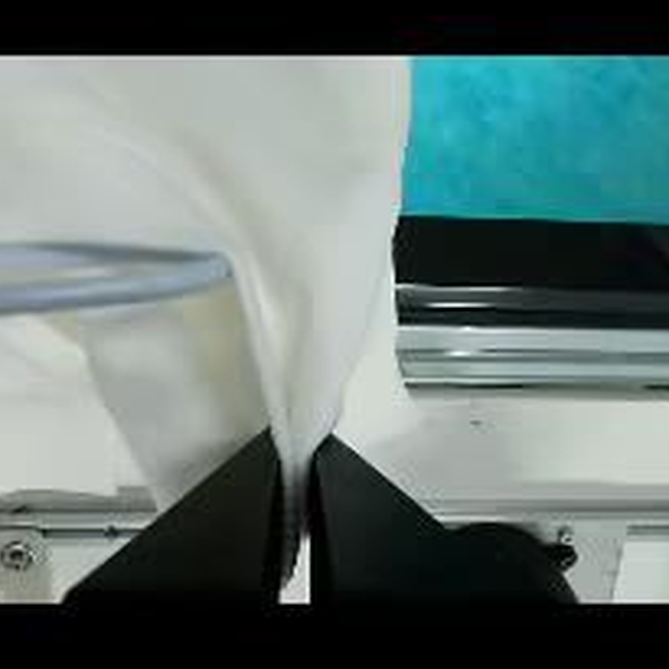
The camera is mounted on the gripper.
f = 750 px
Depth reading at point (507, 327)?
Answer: 46.0 cm
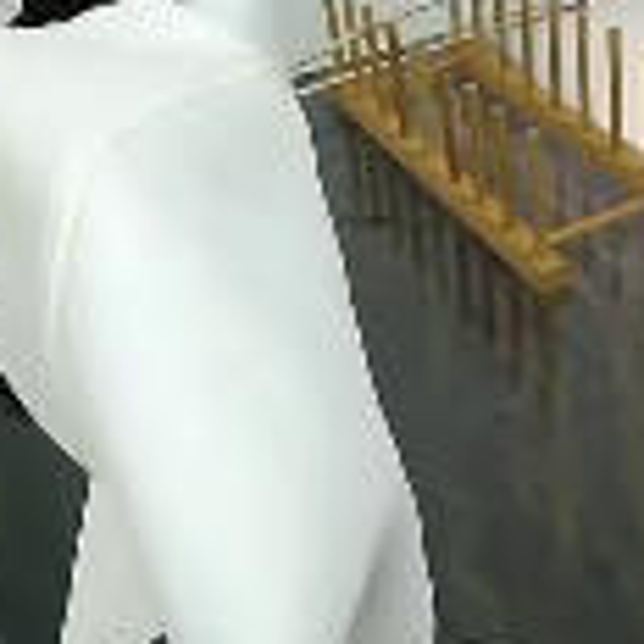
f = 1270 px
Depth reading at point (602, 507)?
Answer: 68.2 cm
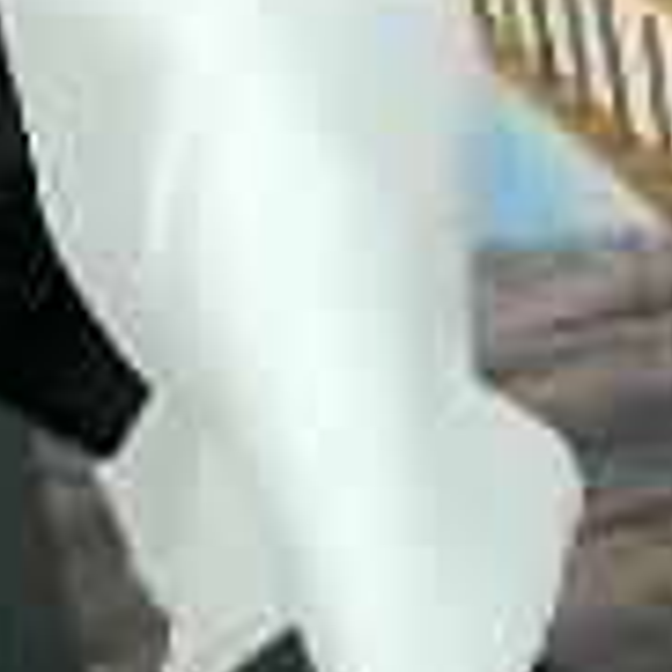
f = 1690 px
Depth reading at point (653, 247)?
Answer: 84.7 cm
